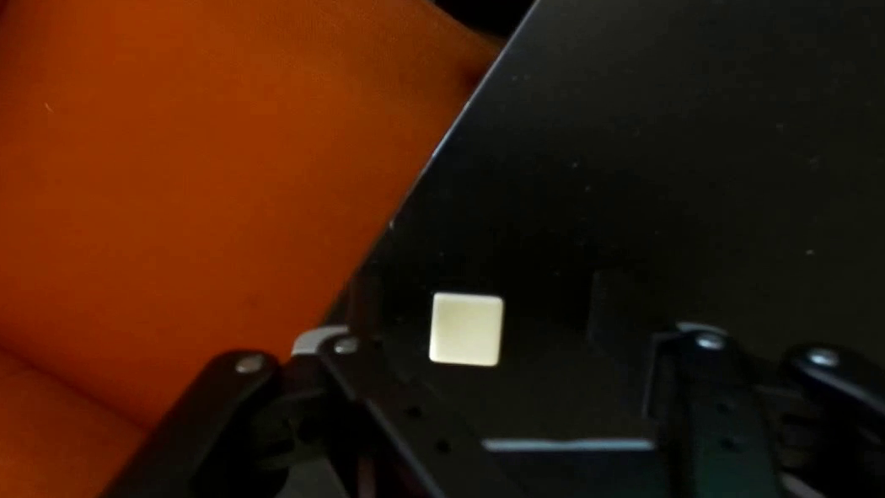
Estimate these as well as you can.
the lone cream-white square block aperture needed: 0.8 inches
the lone cream-white square block depth estimate: 6.9 inches
